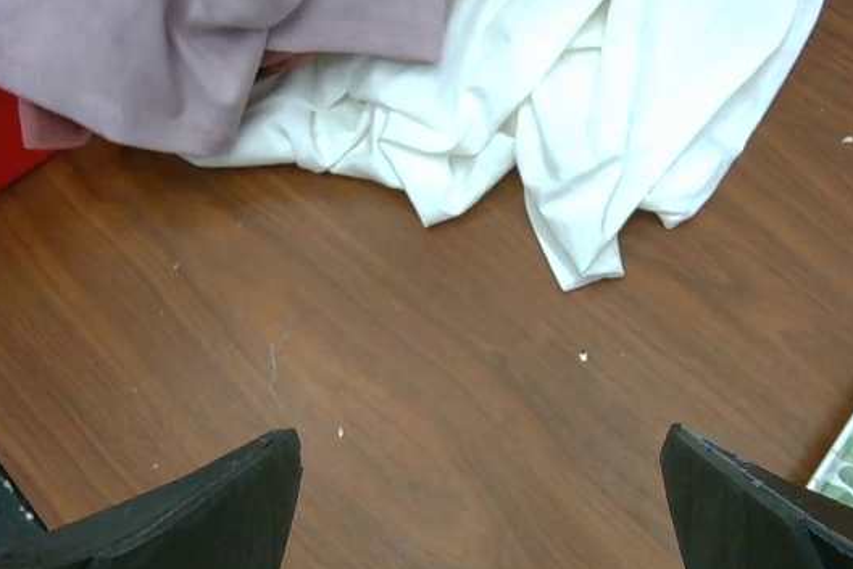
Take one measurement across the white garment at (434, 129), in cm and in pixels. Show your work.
Actual size ≈ 29.6 cm
Edge pixels: (241, 129), (753, 129)
Apparent size = 753 − 241 = 512 px
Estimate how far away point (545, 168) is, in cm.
33.4
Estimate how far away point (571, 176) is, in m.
0.325
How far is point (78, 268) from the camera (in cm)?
39.5
